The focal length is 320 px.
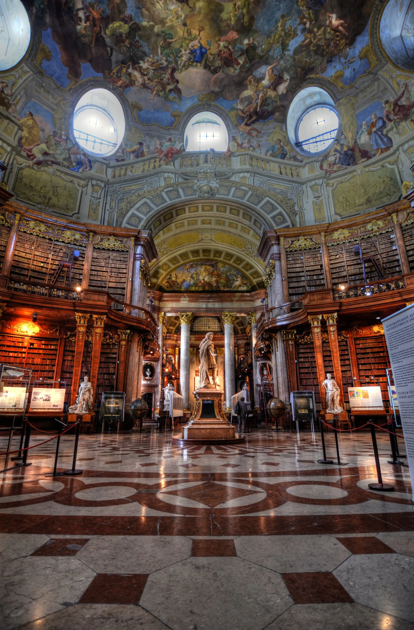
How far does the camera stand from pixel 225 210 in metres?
19.0

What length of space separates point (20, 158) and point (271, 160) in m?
12.8

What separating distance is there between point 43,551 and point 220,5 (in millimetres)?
21744

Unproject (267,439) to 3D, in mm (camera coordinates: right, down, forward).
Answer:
(1788, 3667, 9398)

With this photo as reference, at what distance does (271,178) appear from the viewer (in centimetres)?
1795

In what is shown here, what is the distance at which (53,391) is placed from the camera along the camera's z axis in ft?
36.1

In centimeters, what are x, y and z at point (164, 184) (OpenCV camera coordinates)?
(-239, -731, 1786)

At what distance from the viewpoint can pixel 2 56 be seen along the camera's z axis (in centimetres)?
1337

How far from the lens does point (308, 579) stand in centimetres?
136

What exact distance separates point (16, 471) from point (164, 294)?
21094 millimetres

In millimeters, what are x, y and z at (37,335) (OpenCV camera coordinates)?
(-7254, 891, 13633)

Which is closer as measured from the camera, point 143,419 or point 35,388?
point 35,388

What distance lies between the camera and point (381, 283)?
12422mm

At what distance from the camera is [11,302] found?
11.8m

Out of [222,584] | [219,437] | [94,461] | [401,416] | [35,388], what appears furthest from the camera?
[35,388]

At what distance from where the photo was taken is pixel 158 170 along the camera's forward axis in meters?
17.9

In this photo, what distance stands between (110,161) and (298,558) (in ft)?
63.6

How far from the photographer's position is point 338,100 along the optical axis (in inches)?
651

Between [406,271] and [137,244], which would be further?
[137,244]

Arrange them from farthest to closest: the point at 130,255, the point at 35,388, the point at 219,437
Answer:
the point at 130,255
the point at 35,388
the point at 219,437

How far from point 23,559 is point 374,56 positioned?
823 inches

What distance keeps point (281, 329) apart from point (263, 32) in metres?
15.1

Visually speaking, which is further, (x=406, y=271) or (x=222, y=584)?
(x=406, y=271)
